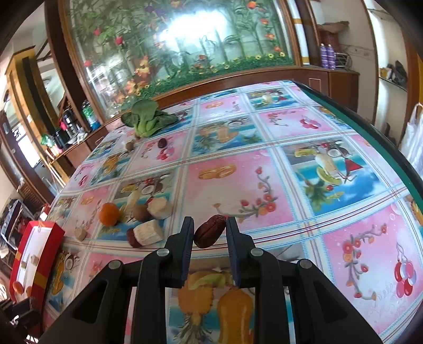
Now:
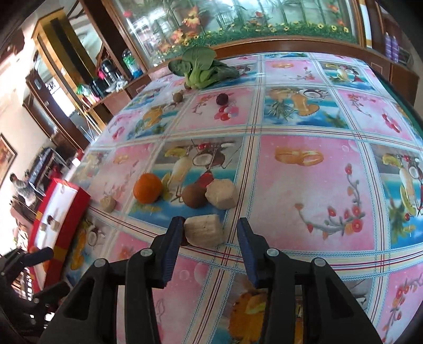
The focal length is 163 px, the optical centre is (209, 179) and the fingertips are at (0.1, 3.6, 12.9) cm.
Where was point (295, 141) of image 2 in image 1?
[214, 163]
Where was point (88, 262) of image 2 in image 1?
[68, 284]
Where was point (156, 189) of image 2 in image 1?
[115, 214]
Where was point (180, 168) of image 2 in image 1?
[133, 198]
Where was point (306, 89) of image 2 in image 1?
[230, 120]
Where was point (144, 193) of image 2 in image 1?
[106, 217]
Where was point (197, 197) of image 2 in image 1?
[145, 215]
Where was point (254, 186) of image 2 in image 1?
[184, 199]
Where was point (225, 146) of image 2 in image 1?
[163, 177]
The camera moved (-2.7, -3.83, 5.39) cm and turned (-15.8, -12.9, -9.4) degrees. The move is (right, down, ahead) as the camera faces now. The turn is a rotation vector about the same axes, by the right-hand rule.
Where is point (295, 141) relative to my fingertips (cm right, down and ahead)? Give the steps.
In image 1: (214, 163)
Lens distortion: too large to triangulate
Estimated depth ≈ 15.7 cm
Right of the camera ≈ 9.3 cm
Down from the camera ≈ -4.1 cm
Offset = (right, down, depth) - fingertips = (9.3, -4.1, 15.7) - (0.1, 3.6, 12.9) = (9.2, -7.7, 2.8) cm
If I closed now, would that point be between the fingertips? no
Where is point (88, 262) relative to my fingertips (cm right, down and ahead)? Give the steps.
In image 1: (68, 284)
Lens distortion: too large to triangulate
Estimated depth ≈ 15.2 cm
Right of the camera ≈ -16.3 cm
Down from the camera ≈ 11.2 cm
Offset = (right, down, depth) - fingertips = (-16.3, 11.2, 15.2) - (0.1, 3.6, 12.9) = (-16.4, 7.6, 2.3) cm
If I closed now, would that point be between the fingertips? no
